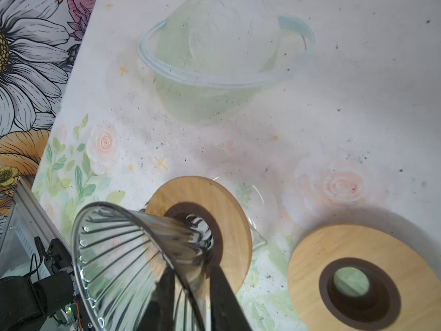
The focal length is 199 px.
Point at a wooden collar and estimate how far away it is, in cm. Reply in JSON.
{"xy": [190, 190], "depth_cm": 16.7}
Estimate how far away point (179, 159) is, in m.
0.314
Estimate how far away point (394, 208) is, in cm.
19.9
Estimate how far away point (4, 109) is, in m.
0.441
